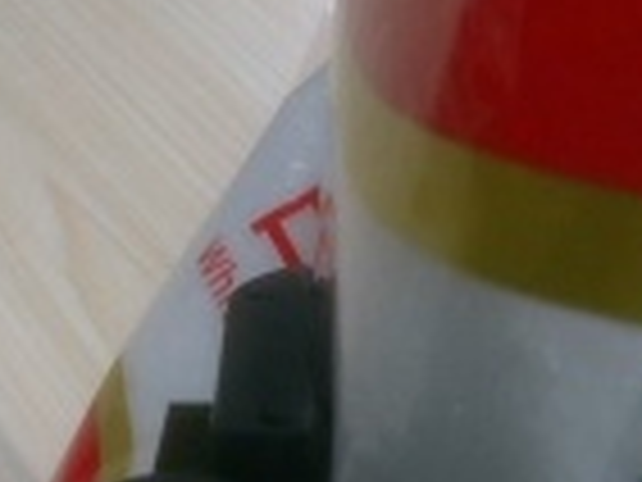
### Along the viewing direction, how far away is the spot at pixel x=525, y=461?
5.8 cm

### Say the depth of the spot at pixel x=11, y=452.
20.8 cm

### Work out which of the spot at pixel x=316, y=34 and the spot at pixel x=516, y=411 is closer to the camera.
the spot at pixel x=516, y=411

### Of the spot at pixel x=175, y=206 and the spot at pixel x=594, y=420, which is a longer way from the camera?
the spot at pixel x=175, y=206

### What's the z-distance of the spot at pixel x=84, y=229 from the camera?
27.0 cm

